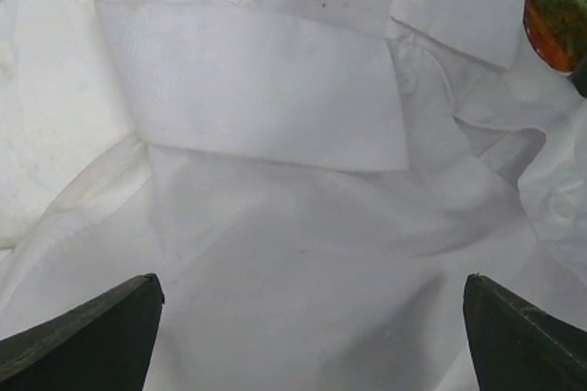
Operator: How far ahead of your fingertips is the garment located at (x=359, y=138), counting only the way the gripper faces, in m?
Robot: It's 0.066 meters.
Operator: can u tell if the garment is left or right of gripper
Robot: From what I can see, right.
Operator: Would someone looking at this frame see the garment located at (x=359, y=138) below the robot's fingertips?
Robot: No.
